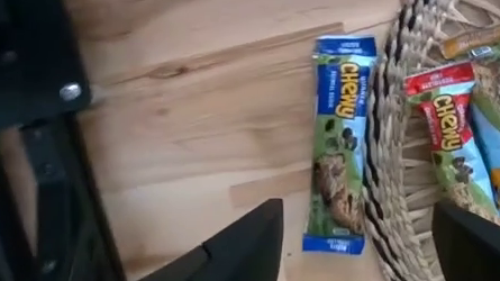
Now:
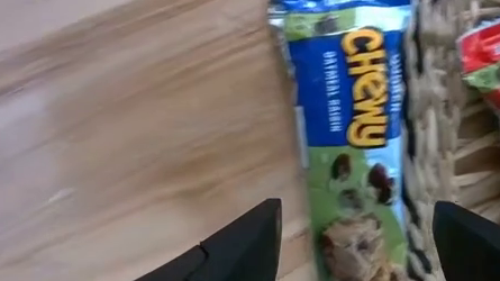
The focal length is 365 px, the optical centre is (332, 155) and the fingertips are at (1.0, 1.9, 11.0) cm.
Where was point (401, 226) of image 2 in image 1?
[360, 168]
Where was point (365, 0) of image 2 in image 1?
[356, 52]
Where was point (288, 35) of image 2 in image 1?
[318, 62]
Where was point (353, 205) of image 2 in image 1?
[333, 147]
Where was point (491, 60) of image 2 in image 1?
[420, 90]
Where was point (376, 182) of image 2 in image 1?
[345, 136]
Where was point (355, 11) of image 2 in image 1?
[350, 56]
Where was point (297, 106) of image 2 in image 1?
[316, 95]
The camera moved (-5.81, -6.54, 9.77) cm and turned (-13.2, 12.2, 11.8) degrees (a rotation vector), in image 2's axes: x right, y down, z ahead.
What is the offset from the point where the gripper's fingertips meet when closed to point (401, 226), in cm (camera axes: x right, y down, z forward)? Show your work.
Same point in image 1: (360, 168)
Lens distortion: small
Corrected for the turn = (360, 168) rotated by (13.2, -12.2, -11.8) degrees = (275, 85)
Disparity in y = 85 - 226 = -141 px
Pixels from centre = 85 - 155 = -70 px
Depth = (focal length * move down - pixels from centre * move ahead) / disparity = (365 * (-6.54) - (-70) * 9.77) / (-141) = (-2387.1 - (-683.9)) / (-141) = -1703.2 / (-141) = 12.1 cm
Right of the camera = (x - centre x) * depth / focal length = (401 - 332) * 12.1 / 365 = 2.3 cm
Down from the camera = (y - centre y) * depth / focal length = (226 - 155) * 12.1 / 365 = 2.4 cm
From the fingertips = (right, down, depth) - fingertips = (2.3, 2.4, 12.1) - (1.0, 1.9, 11.0) = (1.3, 0.5, 1.1) cm
Would closing now pinch that exact spot? maybe
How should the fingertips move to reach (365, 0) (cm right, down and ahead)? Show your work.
Same point in image 1: (356, 52)
Lens distortion: small
Corrected for the turn = (356, 52) rotated by (13.2, -12.2, -11.8) degrees = (243, -44)
Disparity in x = 243 - 365 = -122 px
Pixels from centre = 243 - 332 = -89 px
Depth = (focal length * move right - pixels from centre * move ahead) / disparity = (365 * (-5.81) - (-89) * 9.77) / (-122) = (-2120.65 - (-869.53)) / (-122) = -1251.12 / (-122) = 10.3 cm
Right of the camera = (x - centre x) * depth / focal length = (365 - 332) * 10.3 / 365 = 0.9 cm
Down from the camera = (y - centre y) * depth / focal length = (0 - 155) * 10.3 / 365 = -4.4 cm
From the fingertips = (right, down, depth) - fingertips = (0.9, -4.4, 10.3) - (1.0, 1.9, 11.0) = (-0.1, -6.3, -0.7) cm
Would closing now pinch that exact spot? no
